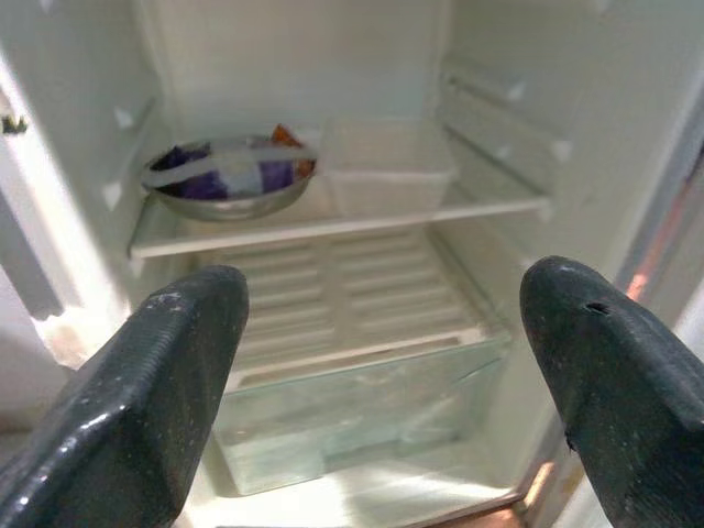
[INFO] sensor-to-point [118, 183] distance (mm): 346
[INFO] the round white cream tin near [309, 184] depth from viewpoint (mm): No round white cream tin in view.
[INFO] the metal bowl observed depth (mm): 393
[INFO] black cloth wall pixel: No black cloth wall in view.
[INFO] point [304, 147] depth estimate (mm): 443
